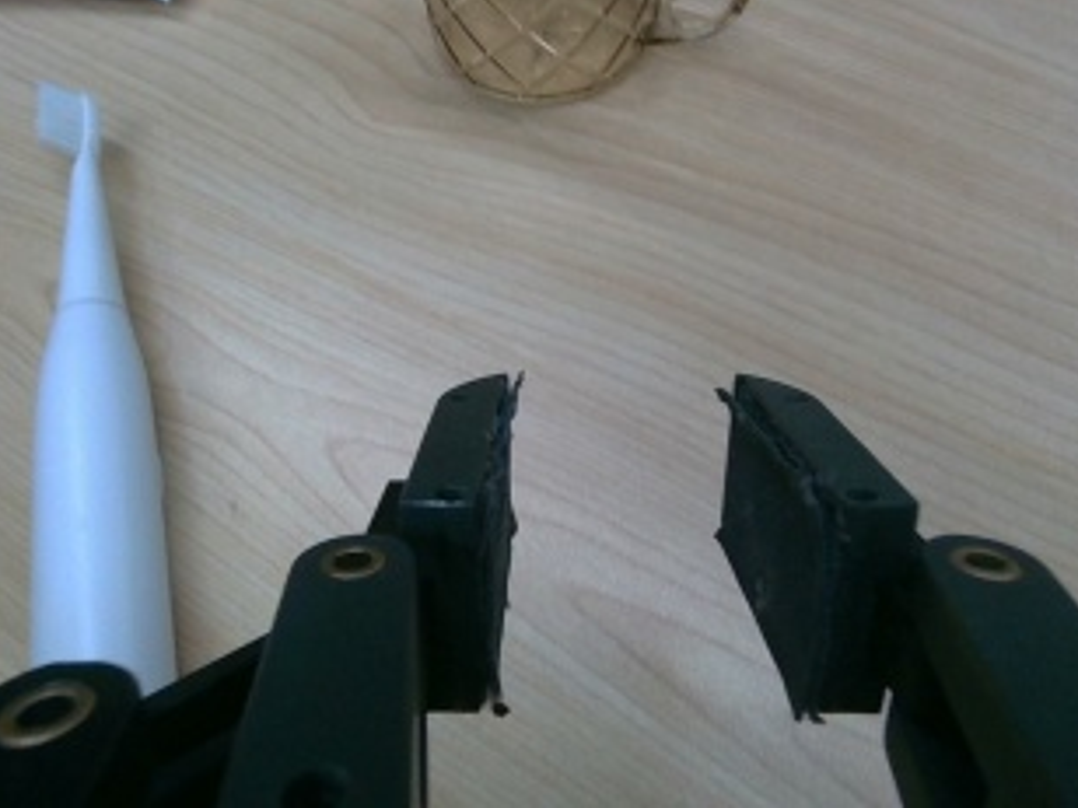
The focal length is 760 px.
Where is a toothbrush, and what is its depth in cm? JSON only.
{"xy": [99, 568], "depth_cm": 15.1}
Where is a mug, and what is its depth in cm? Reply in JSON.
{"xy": [544, 29], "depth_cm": 21.0}
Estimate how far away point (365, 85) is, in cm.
23.9
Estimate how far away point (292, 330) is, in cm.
19.9
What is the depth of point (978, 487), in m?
0.17
